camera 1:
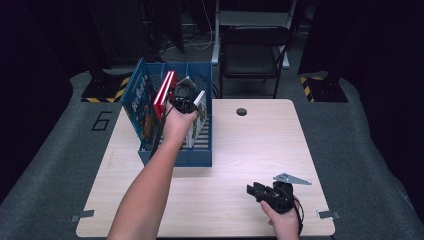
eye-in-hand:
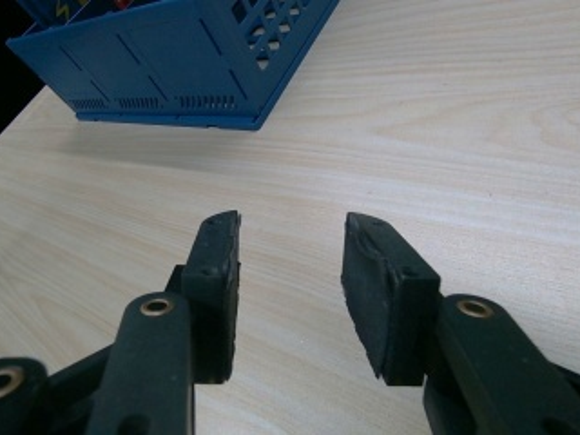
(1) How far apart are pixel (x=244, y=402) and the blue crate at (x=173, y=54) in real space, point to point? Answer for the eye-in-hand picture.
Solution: 21.2 cm.
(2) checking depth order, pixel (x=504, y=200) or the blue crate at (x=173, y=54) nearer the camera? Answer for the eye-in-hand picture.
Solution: Pixel (x=504, y=200).
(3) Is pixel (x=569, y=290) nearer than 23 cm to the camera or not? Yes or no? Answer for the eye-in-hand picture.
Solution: Yes.
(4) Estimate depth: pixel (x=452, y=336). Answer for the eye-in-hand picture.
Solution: 6.6 cm.
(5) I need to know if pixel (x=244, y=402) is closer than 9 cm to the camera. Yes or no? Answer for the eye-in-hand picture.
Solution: No.
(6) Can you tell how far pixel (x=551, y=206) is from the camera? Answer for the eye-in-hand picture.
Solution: 17.0 cm.
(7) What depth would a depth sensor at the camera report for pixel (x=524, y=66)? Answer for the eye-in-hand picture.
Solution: 21.7 cm.
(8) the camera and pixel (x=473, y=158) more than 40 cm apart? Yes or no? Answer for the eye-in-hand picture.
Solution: No.
